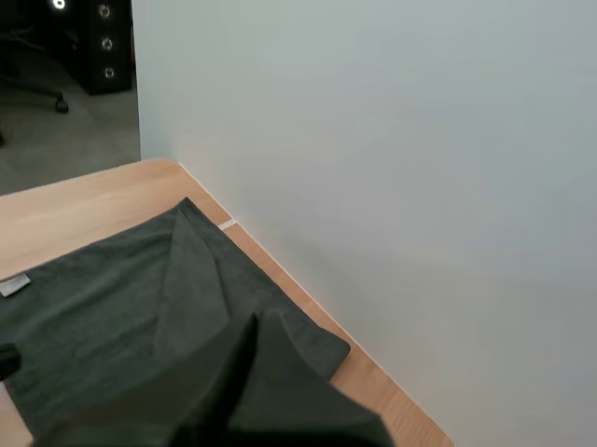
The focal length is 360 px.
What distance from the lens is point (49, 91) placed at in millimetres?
1710

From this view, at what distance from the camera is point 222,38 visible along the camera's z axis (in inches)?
19.69

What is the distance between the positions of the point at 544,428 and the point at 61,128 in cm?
201.6

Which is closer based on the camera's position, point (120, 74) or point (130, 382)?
point (130, 382)

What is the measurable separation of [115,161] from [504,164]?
1687 millimetres

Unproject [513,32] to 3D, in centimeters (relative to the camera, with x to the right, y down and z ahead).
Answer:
(16.4, -15.1, 27.7)

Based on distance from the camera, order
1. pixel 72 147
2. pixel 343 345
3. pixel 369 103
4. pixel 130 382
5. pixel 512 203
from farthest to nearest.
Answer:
pixel 72 147, pixel 343 345, pixel 130 382, pixel 369 103, pixel 512 203

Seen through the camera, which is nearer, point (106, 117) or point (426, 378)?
point (426, 378)

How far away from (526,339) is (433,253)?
0.407ft

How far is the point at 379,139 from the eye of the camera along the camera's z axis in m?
0.39

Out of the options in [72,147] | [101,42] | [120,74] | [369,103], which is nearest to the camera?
[369,103]

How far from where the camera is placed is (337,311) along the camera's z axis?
557mm

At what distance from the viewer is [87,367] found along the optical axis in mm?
419

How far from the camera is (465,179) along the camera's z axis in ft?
1.13

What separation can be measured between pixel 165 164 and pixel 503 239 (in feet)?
1.98

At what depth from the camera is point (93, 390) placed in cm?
40.4

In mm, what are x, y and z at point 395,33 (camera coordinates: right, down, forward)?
(88, -182, 338)

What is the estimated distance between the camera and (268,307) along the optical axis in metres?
0.55

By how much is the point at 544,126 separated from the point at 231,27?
395 millimetres

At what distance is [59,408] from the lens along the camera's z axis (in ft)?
1.26

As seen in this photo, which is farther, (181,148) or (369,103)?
(181,148)

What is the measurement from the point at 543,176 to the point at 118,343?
49.4 centimetres

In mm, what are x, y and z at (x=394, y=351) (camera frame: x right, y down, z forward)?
(128, 175, 503)
